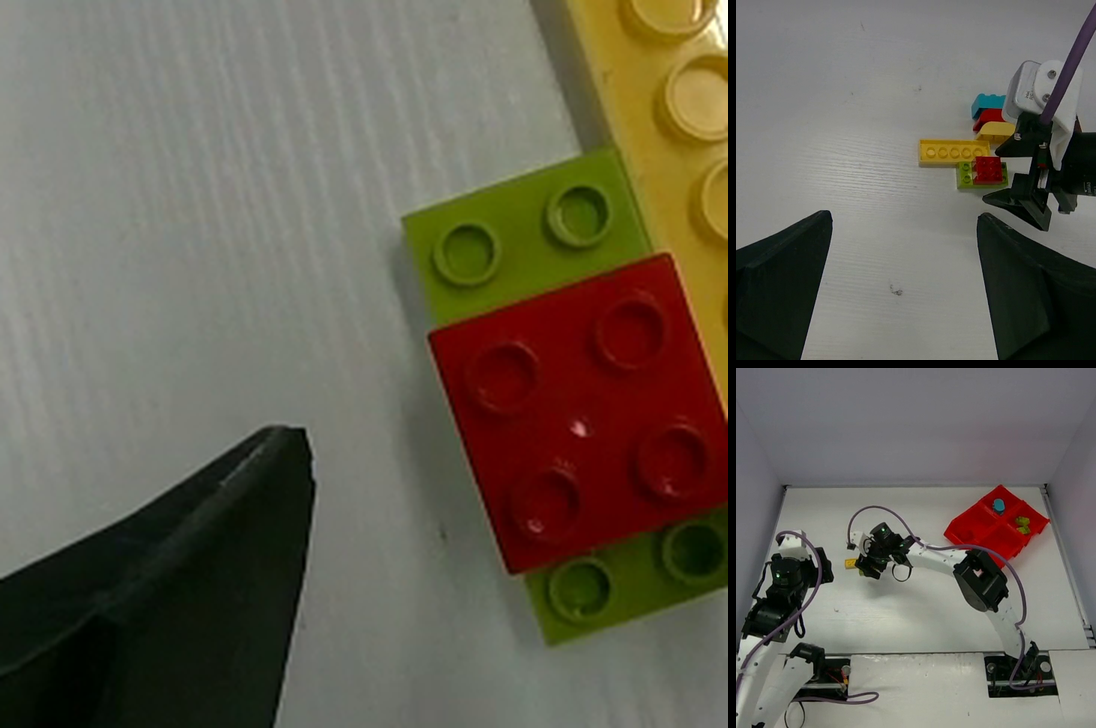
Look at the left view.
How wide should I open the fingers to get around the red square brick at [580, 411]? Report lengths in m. 0.030
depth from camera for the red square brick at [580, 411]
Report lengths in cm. 13.8
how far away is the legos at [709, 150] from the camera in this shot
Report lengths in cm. 17.0
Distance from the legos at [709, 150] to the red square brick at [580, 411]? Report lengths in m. 0.051
